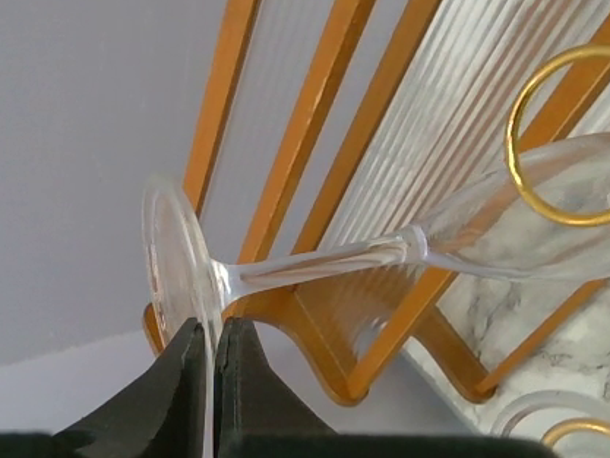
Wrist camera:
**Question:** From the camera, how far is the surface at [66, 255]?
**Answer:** 21.9 inches

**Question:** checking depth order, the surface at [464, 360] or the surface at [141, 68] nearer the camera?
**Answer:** the surface at [141, 68]

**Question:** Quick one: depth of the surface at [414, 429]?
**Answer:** 25.3 inches

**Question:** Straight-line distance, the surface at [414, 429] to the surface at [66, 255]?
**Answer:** 16.6 inches

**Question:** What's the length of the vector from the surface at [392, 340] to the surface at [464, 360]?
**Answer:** 6.4 inches

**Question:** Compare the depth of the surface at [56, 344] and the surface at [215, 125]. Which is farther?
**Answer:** the surface at [56, 344]

